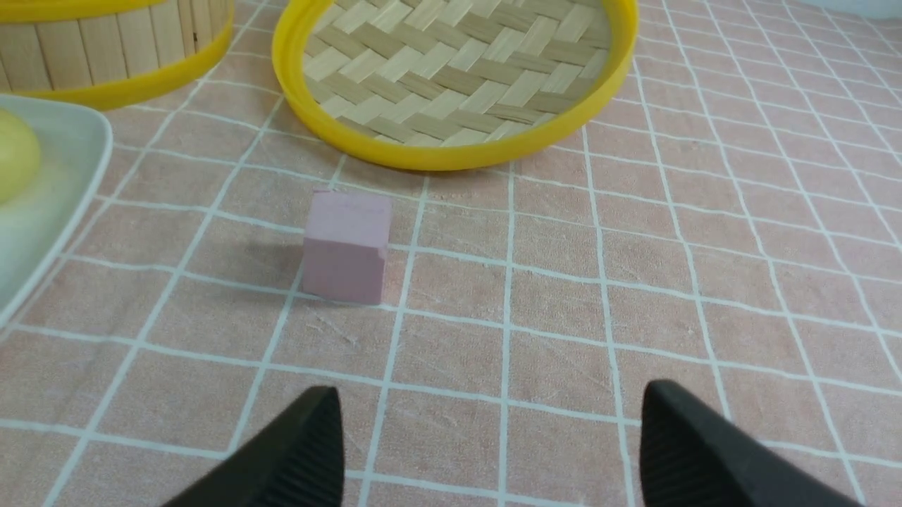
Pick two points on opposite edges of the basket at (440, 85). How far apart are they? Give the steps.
True size ≈ 20.0 cm
Edge pixels: (281, 85), (620, 85)
Apparent size = 620 − 281 = 339 px
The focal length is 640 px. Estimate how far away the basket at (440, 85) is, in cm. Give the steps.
Depth = focal length × true size ÷ apparent size = 640 × 20.0 ÷ 339 = 37.8 cm
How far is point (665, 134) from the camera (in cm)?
43.9
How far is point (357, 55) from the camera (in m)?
0.42
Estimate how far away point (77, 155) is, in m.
0.30
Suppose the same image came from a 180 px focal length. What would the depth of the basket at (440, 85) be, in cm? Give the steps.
Depth = focal length × true size ÷ apparent size = 180 × 20.0 ÷ 339 = 10.6 cm
